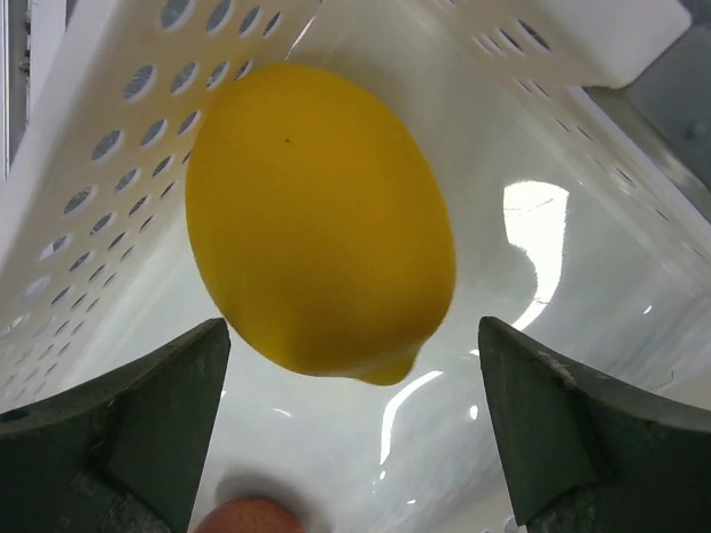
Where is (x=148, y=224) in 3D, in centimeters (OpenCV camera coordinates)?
(-7.0, -1.4, 15.0)

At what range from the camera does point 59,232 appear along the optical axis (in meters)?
0.098

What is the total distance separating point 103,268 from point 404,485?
0.552ft

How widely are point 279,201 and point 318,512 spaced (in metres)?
0.196

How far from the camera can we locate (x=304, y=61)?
137mm

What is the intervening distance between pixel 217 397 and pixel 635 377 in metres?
0.155

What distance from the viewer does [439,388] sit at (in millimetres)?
188

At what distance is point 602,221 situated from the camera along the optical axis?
14.6 cm

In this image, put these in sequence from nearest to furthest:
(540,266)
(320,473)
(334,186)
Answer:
(334,186)
(540,266)
(320,473)

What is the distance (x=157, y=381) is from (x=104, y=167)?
0.046m

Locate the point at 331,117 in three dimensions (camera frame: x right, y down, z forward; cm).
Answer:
(-0.6, -3.8, 11.5)

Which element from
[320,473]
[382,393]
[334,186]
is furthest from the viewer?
[320,473]

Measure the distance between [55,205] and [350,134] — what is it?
6.7 cm

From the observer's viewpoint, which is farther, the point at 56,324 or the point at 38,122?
the point at 56,324

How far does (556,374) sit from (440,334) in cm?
8.3

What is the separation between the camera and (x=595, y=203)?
0.143 meters

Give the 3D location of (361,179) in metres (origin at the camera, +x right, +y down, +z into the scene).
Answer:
(0.002, -0.022, 0.113)

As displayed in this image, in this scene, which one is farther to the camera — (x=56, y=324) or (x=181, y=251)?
(x=181, y=251)

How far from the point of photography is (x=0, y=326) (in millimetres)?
108

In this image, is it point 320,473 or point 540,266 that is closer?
point 540,266

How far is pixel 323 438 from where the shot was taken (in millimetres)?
212

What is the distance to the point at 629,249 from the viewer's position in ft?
0.488

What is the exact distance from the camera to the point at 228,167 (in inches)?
4.55
